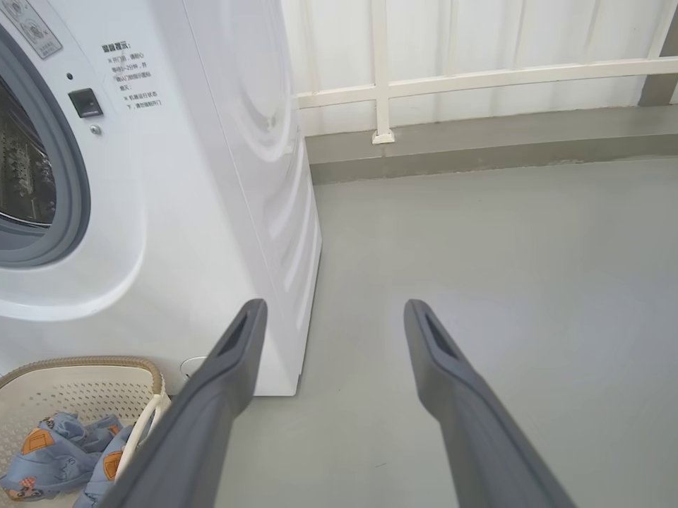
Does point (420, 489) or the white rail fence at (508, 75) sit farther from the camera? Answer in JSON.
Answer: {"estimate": "white rail fence at (508, 75)"}
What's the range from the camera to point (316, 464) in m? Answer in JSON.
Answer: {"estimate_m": 0.449}
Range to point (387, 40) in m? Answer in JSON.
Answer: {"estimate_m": 0.957}
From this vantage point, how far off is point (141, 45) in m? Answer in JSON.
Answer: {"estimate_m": 0.231}
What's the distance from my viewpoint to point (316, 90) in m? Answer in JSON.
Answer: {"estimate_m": 1.060}
